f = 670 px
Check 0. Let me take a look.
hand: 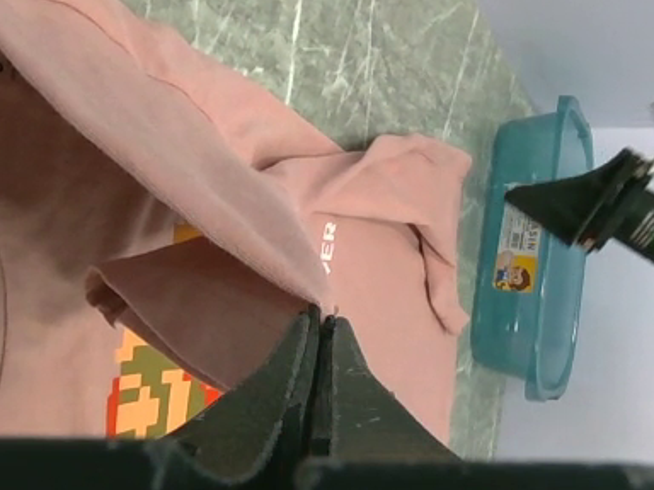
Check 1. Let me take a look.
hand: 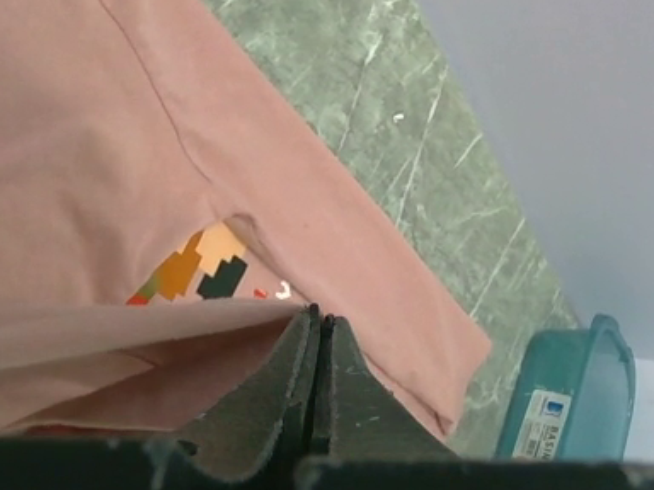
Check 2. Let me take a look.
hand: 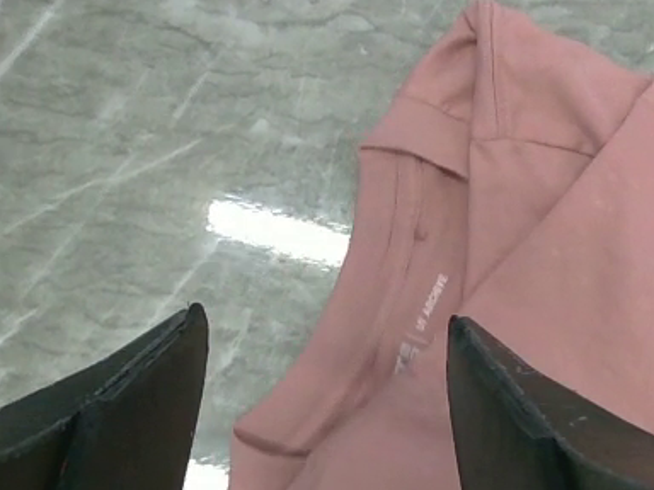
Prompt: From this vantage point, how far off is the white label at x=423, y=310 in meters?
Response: It's about 0.285 m away.

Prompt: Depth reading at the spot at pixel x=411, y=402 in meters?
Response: It's 0.279 m away.

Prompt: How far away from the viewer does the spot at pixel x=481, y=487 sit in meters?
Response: I'd say 0.109 m.

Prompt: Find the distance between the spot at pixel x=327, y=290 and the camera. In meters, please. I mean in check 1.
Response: Its depth is about 0.485 m.

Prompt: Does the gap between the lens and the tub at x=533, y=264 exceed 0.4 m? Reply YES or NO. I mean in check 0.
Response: YES

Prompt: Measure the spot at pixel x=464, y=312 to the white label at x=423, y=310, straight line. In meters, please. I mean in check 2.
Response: Estimated: 0.018 m.

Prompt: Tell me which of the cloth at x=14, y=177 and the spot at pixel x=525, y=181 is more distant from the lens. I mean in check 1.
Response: The spot at pixel x=525, y=181 is the farther one.

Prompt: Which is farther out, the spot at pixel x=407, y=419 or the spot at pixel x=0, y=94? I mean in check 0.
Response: My answer is the spot at pixel x=0, y=94.

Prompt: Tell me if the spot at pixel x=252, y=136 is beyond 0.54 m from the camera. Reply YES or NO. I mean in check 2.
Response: NO

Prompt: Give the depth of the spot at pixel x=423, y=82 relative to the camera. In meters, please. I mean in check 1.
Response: Looks like 0.575 m.

